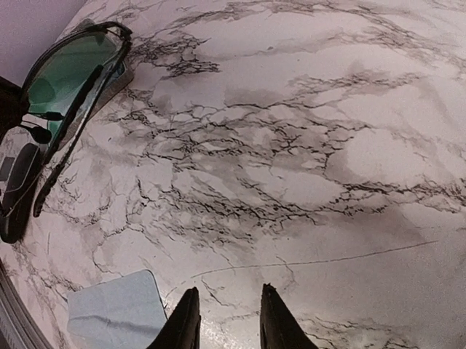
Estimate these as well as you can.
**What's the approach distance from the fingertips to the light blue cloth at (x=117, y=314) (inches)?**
2.2

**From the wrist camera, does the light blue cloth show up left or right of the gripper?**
left

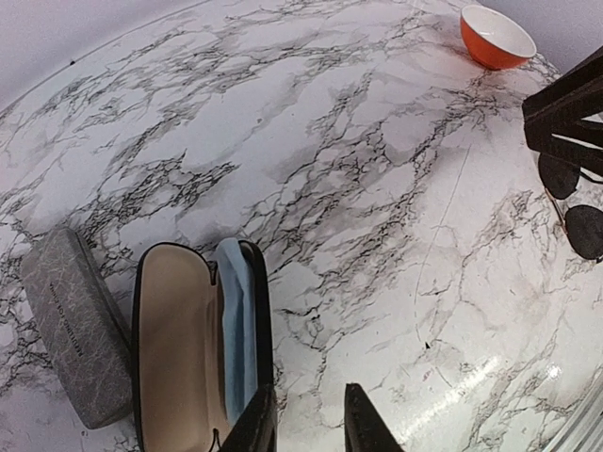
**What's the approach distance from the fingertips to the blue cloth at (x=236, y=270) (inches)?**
4.4

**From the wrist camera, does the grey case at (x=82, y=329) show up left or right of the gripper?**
left

